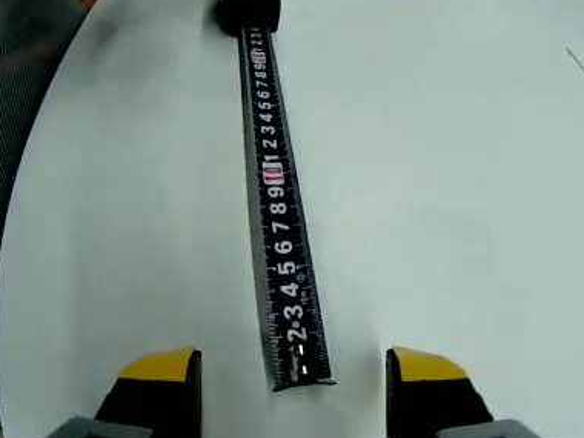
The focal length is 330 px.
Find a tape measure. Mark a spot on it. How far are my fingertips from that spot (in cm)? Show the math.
Where the fingertips would meet: pixel (306, 349), depth ≈ 12.5 cm
Tape measure: pixel (295, 343), depth ≈ 12.7 cm
Forward = object depth - fingertip depth = 12.7 - 12.5 = 0.2 cm
Right of the fingertips ≈ -0.4 cm
Down from the fingertips ≈ -0.2 cm
Total distance = √(forward² + right² + down²) = √(0.2² + (-0.4)² + (-0.2)²) = 0.5 cm
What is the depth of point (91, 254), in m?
0.157
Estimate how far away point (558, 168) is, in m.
0.187
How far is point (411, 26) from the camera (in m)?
0.255
